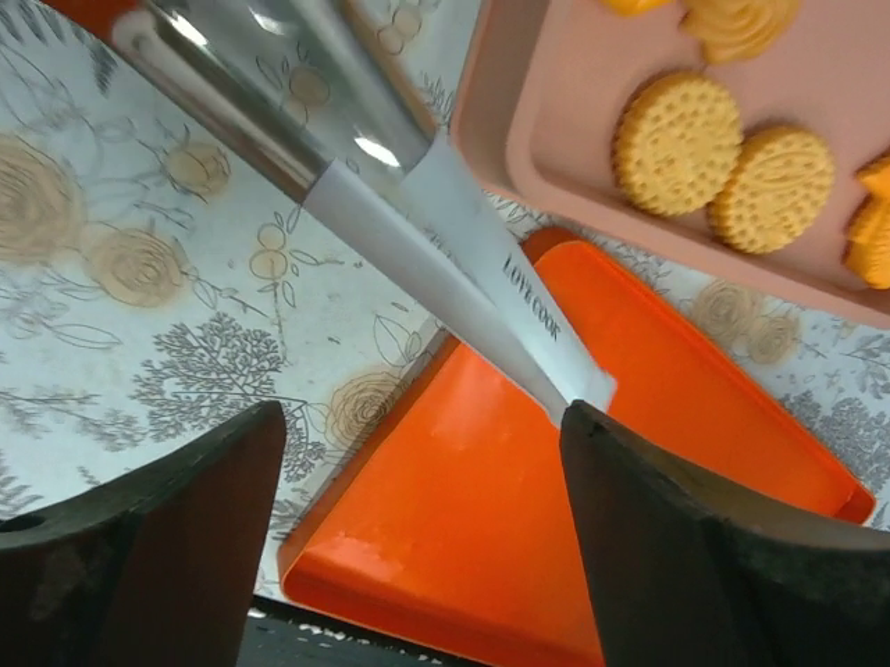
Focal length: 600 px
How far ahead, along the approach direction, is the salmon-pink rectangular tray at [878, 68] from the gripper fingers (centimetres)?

Approximately 14.2 cm.

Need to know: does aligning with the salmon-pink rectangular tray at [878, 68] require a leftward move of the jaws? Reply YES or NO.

NO.

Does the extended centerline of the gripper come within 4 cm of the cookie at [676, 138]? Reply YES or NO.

NO.

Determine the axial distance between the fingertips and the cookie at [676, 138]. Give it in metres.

Approximately 0.101 m.

